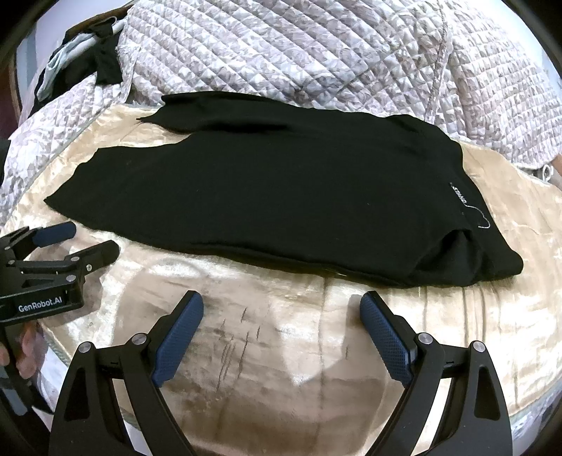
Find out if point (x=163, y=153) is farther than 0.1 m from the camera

Yes.

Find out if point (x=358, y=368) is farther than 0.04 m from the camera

Yes.

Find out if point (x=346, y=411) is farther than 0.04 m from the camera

Yes.

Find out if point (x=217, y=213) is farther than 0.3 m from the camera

No.

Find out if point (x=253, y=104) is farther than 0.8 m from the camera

No.

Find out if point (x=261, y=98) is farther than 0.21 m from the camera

Yes.

